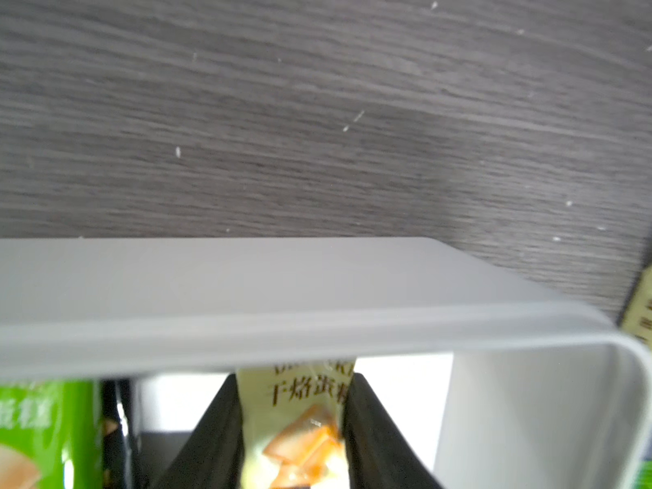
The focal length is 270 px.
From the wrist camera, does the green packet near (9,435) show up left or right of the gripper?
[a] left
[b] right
a
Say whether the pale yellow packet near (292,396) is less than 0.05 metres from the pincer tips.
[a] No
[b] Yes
b
